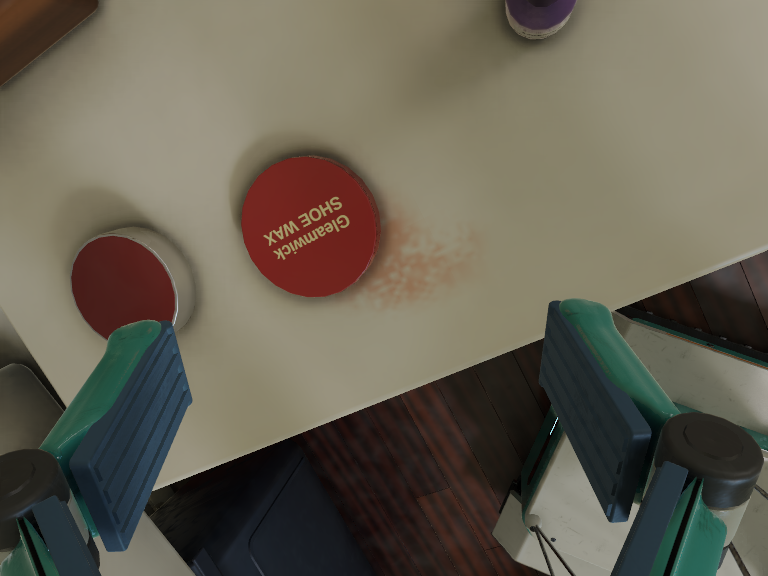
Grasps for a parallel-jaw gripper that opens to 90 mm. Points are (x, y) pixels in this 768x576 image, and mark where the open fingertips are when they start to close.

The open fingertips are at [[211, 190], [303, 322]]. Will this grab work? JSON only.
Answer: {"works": false, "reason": "slips"}

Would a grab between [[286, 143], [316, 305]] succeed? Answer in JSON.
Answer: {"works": true}

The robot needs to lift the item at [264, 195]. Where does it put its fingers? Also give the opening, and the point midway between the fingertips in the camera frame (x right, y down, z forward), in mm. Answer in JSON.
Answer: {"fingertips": [[268, 145], [356, 303]], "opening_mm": 90, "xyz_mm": [-35, -31, 281]}

